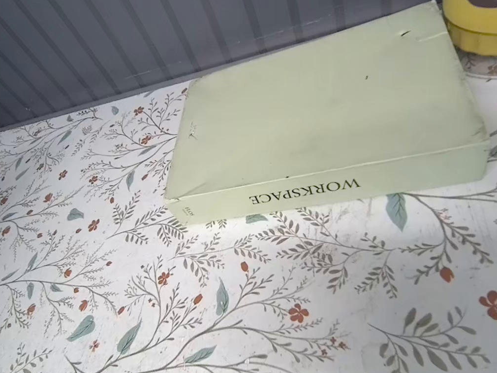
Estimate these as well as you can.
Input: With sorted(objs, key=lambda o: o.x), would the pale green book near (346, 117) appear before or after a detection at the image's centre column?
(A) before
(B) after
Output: (B) after
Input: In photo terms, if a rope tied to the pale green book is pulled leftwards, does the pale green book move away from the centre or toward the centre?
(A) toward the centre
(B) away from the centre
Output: (A) toward the centre
